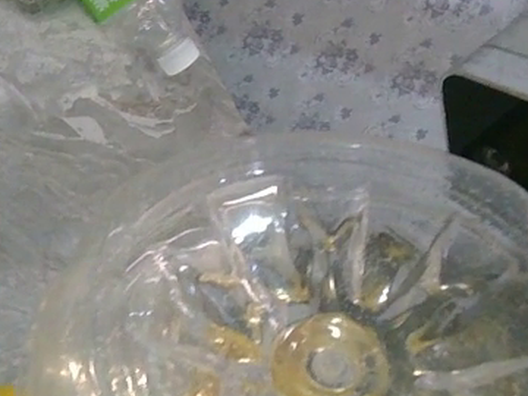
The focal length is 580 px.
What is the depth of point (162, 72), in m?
0.497
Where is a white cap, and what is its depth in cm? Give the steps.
Pixel: (181, 55)
Edge pixels: (163, 69), (196, 44)
Size in the image = √((196 − 163)² + (69 − 44)²) = 41 px
Actual size ≈ 3.3 cm
Distance from the camera = focal length × actual size ÷ size in the image = 580 × 3.3 ÷ 41 = 46.7 cm
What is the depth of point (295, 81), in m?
0.651
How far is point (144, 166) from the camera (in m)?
0.427
